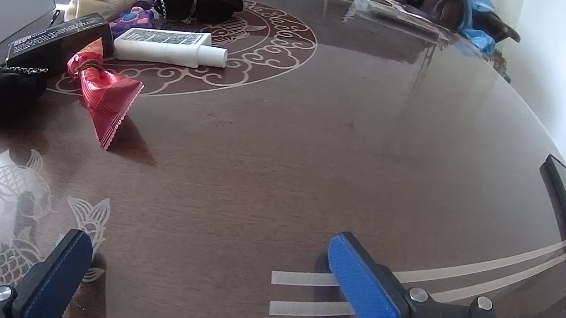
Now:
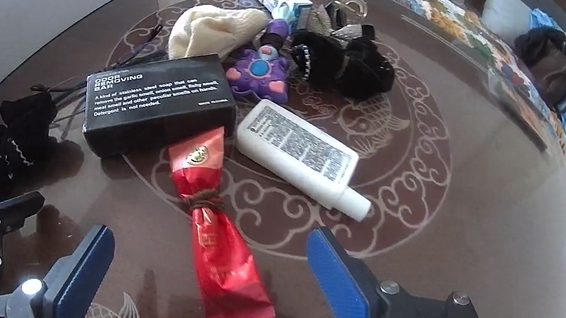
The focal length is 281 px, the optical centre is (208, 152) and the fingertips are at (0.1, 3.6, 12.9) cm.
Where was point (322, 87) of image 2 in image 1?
[184, 23]
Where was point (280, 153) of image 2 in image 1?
[146, 43]
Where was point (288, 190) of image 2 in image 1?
[161, 66]
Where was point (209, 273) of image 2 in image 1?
[91, 92]
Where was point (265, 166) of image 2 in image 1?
[141, 58]
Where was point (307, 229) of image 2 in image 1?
[179, 80]
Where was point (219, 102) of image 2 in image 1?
[96, 24]
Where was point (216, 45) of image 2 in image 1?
[97, 9]
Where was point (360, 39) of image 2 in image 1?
out of view
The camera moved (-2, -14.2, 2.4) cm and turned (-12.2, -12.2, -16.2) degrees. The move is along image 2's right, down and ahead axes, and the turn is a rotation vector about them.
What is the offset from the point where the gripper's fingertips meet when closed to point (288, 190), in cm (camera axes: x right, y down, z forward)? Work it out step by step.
Match in image 1: (161, 66)
Lens distortion: small
With the camera's turn undone = (161, 66) rotated by (12.2, 12.2, 16.2) degrees = (256, -6)
Parallax in y = -6 - 190 = -196 px
Pixels from centre = -6 - 152 = -158 px
Depth = (focal length · move down - pixels from centre · move ahead) / parallax = (281 · (-14.2) - (-158) · 2.4) / (-196) = (-3990.2 - (-379.2)) / (-196) = -3611 / (-196) = 18.4 cm
Right of the camera ≈ 5.5 cm
Down from the camera ≈ 2.6 cm
Offset = (right, down, depth) - fingertips = (5.5, 2.6, 18.4) - (0.1, 3.6, 12.9) = (5.4, -1.0, 5.5) cm
Between the fingers? no
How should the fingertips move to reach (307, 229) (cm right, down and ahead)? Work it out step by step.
Match in image 1: (179, 80)
Lens distortion: small
With the camera's turn undone = (179, 80) rotated by (12.2, 12.2, 16.2) degrees = (271, 14)
Parallax in y = 14 - 229 = -215 px
Pixels from centre = 14 - 152 = -138 px
Depth = (focal length · move down - pixels from centre · move ahead) / parallax = (281 · (-14.2) - (-138) · 2.4) / (-215) = (-3990.2 - (-331.2)) / (-215) = -3659 / (-215) = 17.0 cm
Right of the camera ≈ 6.4 cm
Down from the camera ≈ 5.0 cm
Offset = (right, down, depth) - fingertips = (6.4, 5.0, 17.0) - (0.1, 3.6, 12.9) = (6.3, 1.4, 4.1) cm
Between the fingers? no
